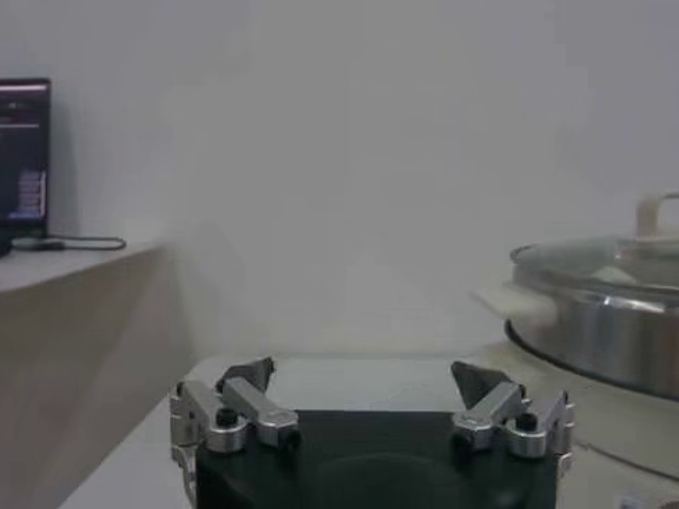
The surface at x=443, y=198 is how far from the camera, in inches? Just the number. 28.5
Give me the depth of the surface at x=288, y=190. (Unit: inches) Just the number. 29.5
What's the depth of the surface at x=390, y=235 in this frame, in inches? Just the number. 29.2
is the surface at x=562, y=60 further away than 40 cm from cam Yes
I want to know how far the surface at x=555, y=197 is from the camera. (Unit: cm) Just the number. 70.4
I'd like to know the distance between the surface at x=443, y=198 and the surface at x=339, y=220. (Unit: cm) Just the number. 17.0
